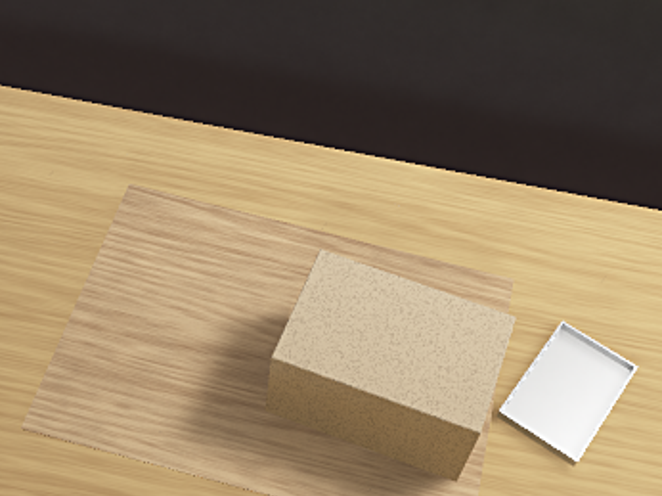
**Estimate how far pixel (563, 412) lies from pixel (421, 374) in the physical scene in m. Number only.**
0.167

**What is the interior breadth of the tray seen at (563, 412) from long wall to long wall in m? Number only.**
0.072

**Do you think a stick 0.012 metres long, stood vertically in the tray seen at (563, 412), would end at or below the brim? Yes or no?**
No

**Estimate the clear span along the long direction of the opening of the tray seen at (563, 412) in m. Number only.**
0.112

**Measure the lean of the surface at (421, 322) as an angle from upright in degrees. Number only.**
90

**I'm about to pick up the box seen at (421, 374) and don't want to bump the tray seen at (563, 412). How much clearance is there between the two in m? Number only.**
0.015

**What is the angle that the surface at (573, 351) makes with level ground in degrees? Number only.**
1

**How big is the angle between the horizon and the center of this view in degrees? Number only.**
53

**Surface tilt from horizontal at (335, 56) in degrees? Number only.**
90

